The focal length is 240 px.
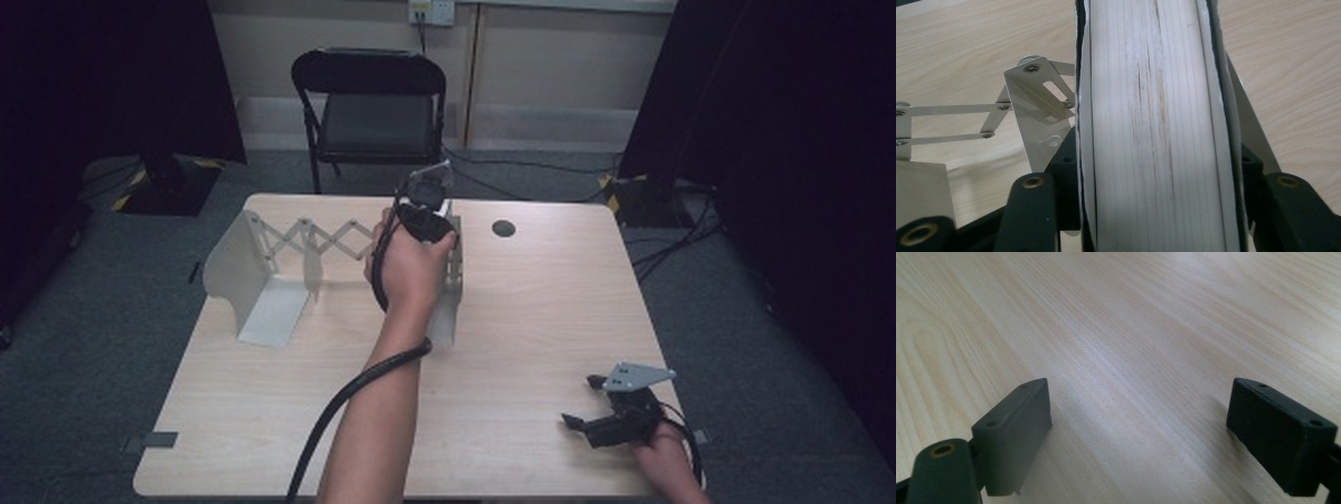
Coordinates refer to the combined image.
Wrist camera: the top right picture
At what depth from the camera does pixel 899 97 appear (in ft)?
0.978

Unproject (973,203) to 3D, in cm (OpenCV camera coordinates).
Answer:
(-15.9, 8.5, 26.9)

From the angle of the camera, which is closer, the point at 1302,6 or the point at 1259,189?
the point at 1259,189

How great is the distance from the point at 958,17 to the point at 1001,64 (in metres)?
0.094

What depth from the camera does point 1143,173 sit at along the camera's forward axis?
6.5cm

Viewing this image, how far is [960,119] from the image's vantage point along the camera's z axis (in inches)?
11.40

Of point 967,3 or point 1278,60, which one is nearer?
point 1278,60

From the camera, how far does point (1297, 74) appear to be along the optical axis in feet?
0.938

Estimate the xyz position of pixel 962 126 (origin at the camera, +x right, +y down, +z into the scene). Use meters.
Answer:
(-0.183, 0.000, 0.288)

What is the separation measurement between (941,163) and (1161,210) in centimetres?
27.3

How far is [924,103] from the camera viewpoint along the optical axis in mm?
295

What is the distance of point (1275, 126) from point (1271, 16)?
144 millimetres

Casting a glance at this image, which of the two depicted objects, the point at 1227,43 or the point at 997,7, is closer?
the point at 1227,43

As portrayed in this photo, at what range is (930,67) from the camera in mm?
305

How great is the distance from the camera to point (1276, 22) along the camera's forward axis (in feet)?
0.988

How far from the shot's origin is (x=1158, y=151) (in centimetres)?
6.5

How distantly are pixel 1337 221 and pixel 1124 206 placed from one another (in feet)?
0.166
